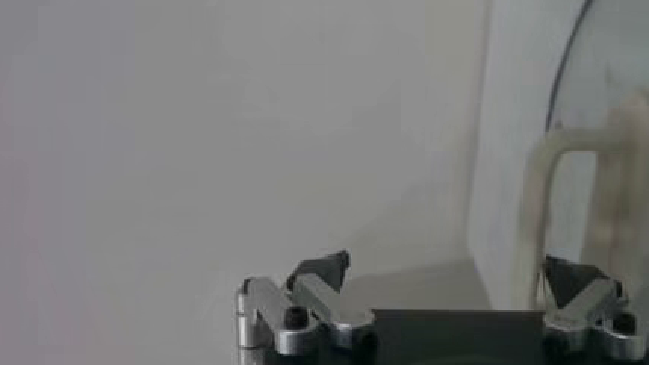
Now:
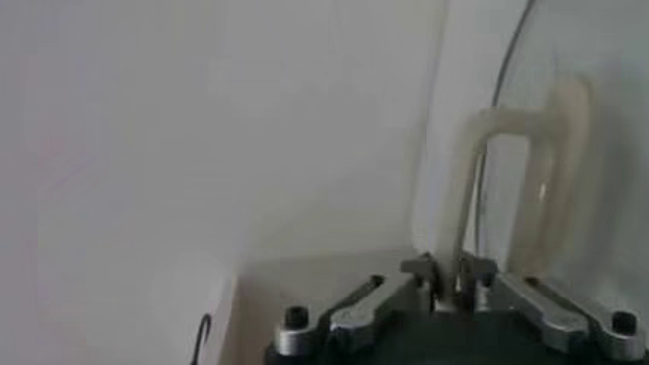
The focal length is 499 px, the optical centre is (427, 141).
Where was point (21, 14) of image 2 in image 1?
[105, 67]
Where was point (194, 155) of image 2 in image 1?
[260, 185]
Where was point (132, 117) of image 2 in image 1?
[203, 154]
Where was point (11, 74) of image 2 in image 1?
[97, 122]
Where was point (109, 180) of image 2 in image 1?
[184, 214]
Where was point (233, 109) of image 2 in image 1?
[294, 140]
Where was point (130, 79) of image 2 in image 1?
[200, 119]
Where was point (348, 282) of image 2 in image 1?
[409, 300]
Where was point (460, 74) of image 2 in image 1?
[509, 93]
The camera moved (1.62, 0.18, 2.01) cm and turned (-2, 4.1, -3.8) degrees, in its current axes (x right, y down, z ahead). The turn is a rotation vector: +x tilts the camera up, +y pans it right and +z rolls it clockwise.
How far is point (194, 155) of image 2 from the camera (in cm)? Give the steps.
Same point in image 1: (260, 185)
Lens distortion: small
With the camera's turn undone = (260, 185) rotated by (2, -4.1, 3.8) degrees = (218, 156)
Parallax in x = 218 - 194 = 24 px
Pixels from centre = 218 - 427 = -209 px
Depth = (focal length × move right - pixels from centre × move ahead) / parallax = (499 × 1.62 - (-209) × 2.01) / 24 = (808.38 - (-420.09)) / 24 = 1228.47 / 24 = 51.2 cm
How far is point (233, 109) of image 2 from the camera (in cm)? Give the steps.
Same point in image 1: (294, 140)
Lens distortion: small
With the camera's turn undone = (294, 140) rotated by (2, -4.1, 3.8) degrees = (256, 112)
Parallax in x = 256 - 233 = 23 px
Pixels from centre = 256 - 427 = -171 px
Depth = (focal length × move right - pixels from centre × move ahead) / parallax = (499 × 1.62 - (-171) × 2.01) / 23 = (808.38 - (-343.71)) / 23 = 1152.09 / 23 = 50.1 cm
